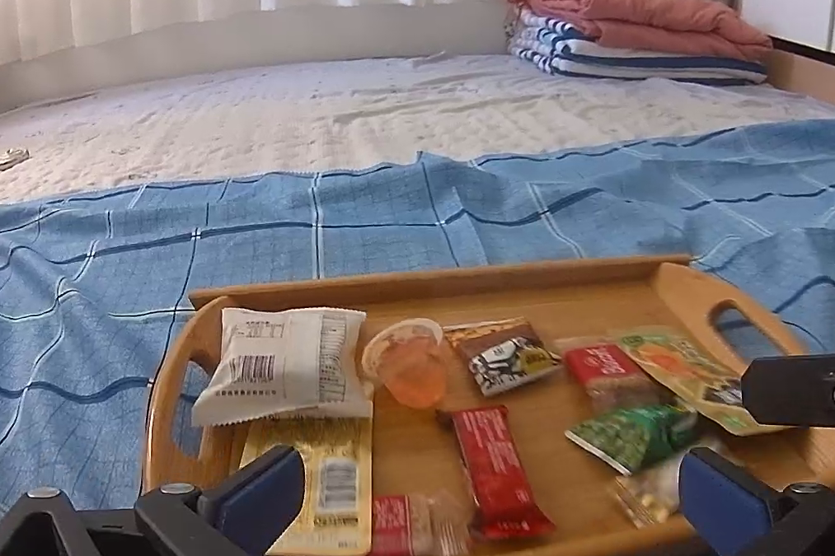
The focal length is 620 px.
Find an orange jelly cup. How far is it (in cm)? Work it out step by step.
Position in the image: (410, 366)
Endpoints: (361, 363), (447, 363)
Size in pixels = 447 - 361 = 86 px
Real size ≈ 4.6 cm
Depth = focal length * real size / size in pixels = 620 * 4.6 / 86 = 33.2 cm
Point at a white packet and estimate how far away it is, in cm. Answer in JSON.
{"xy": [286, 374], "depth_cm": 29.9}
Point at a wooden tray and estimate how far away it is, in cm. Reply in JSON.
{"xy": [682, 292], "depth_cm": 43.8}
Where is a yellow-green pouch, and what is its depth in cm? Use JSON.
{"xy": [682, 374], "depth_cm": 34.5}
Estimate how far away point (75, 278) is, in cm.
43.7
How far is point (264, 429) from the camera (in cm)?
29.5
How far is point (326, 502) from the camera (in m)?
0.26
